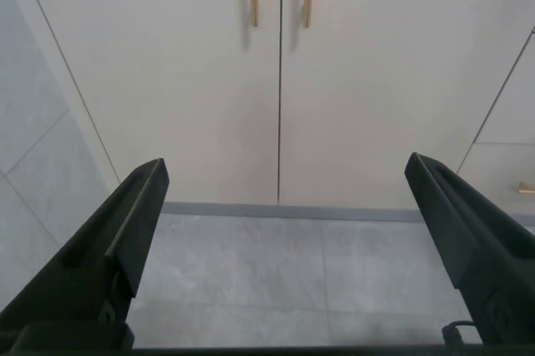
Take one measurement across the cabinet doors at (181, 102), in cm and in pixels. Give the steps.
Physical size ≈ 41.0 cm
Edges: (85, 102), (278, 102)
Apparent size = 278 − 85 = 193 px
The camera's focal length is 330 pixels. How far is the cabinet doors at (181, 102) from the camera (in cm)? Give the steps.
Distance = focal length × physical size / apparent size = 330 × 41.0 / 193 = 70.1 cm
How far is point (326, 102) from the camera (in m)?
0.664
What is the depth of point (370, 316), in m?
0.802
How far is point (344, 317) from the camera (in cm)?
80.1
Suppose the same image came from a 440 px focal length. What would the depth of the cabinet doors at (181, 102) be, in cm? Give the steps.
Distance = focal length × physical size / apparent size = 440 × 41.0 / 193 = 93.5 cm
